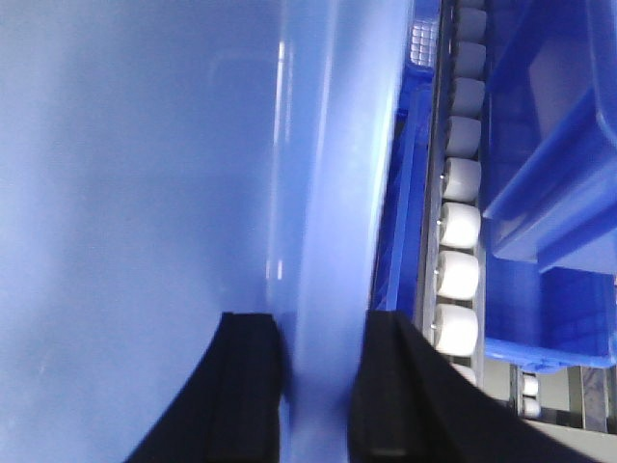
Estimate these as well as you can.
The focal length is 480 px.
Operator: From where this photo was taken, how far away is the spot at (x=300, y=186)? Reply in plain English.
Robot: From the viewpoint of this photo, the spot at (x=300, y=186) is 3.9 in away.
Operator: Depth-wise, which is further back, the spot at (x=279, y=16) or the spot at (x=49, y=406)? Reply in plain English.
Robot: For the spot at (x=279, y=16) versus the spot at (x=49, y=406), the deeper object is the spot at (x=279, y=16).
Operator: Which is farther out, the spot at (x=85, y=282) or the spot at (x=280, y=426)? Reply in plain English.
Robot: Ranking the spot at (x=85, y=282) and the spot at (x=280, y=426) by depth, the farther comes out as the spot at (x=85, y=282).
Operator: Tell me the distance from the viewpoint to the spot at (x=216, y=132). Reply in plain English.
Robot: In this image, the depth of the spot at (x=216, y=132) is roughly 9.0 in.
Operator: Camera-to-spot at (x=82, y=59) range? Reply in plain English.
Robot: The camera is separated from the spot at (x=82, y=59) by 9.2 in.
